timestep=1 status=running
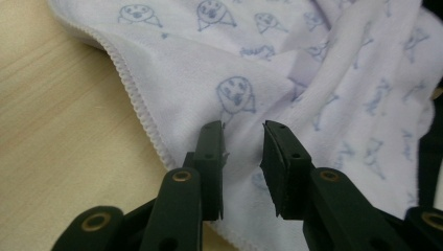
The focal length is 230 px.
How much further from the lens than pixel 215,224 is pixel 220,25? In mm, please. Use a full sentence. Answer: The extra depth of pixel 220,25 over pixel 215,224 is 67 millimeters.
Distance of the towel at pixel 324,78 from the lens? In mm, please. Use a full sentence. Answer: Relative to the camera, the towel at pixel 324,78 sits at a depth of 152 millimeters.
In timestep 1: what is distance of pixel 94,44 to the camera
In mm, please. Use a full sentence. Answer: Looking through the camera, pixel 94,44 is about 120 millimeters away.
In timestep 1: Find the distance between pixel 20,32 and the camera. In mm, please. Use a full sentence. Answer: The z-distance from the camera to pixel 20,32 is 124 millimeters.
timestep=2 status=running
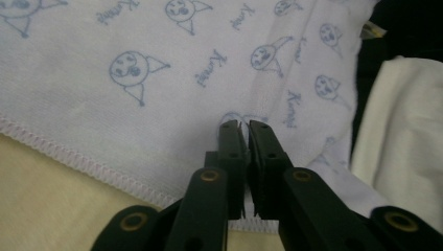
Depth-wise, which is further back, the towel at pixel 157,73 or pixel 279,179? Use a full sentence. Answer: Seen from the camera, of the towel at pixel 157,73 and pixel 279,179 the further one is the towel at pixel 157,73.
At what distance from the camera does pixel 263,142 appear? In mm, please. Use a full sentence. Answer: In this image, the depth of pixel 263,142 is roughly 88 millimeters.
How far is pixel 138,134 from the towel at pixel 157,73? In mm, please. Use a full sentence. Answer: Pixel 138,134 and the towel at pixel 157,73 sit about 37 millimeters from each other.
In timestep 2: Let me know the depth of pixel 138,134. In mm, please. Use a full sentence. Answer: The distance between the camera and pixel 138,134 comes out to 112 millimeters.
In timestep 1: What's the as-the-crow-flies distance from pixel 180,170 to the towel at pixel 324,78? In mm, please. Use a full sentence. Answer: The segment joining pixel 180,170 and the towel at pixel 324,78 has a length of 124 millimeters.
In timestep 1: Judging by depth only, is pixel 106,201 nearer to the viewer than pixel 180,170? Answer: no
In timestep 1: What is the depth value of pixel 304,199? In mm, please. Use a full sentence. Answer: The depth of pixel 304,199 is 74 millimeters.
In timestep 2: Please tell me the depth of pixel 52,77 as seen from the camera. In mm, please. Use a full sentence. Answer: The distance from the camera to pixel 52,77 is 102 millimeters.
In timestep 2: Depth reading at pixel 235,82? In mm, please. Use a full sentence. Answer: Looking through the camera, pixel 235,82 is about 151 millimeters away.
